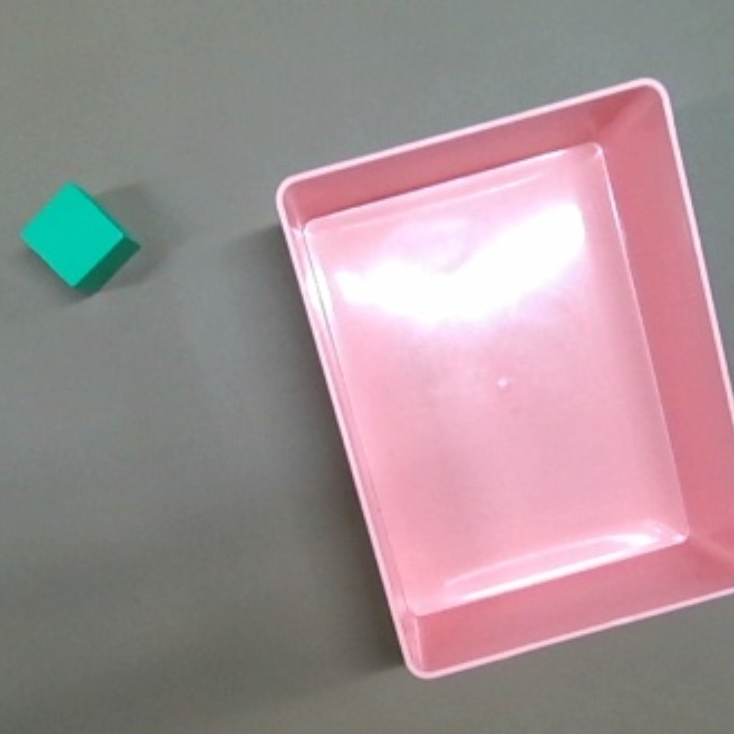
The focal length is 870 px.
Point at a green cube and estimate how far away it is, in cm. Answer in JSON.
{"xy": [72, 235], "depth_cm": 55.8}
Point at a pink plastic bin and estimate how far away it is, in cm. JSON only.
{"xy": [503, 275], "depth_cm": 61.2}
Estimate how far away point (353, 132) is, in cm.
59.5
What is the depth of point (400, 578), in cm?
64.0
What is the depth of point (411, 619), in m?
0.628
